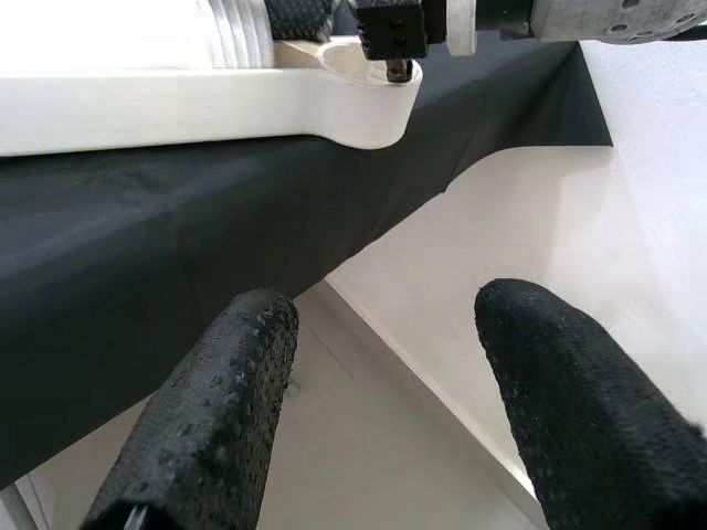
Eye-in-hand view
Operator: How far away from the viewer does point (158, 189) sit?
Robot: Its depth is about 21.9 centimetres.
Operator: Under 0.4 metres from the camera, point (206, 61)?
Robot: Yep
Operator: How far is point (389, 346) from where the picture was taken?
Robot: It's about 86.8 centimetres away.
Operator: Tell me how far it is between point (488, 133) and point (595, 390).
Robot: 38.7 centimetres or so.
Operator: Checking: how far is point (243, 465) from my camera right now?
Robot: 6.5 centimetres or so.
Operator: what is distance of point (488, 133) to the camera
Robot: About 41.3 centimetres.
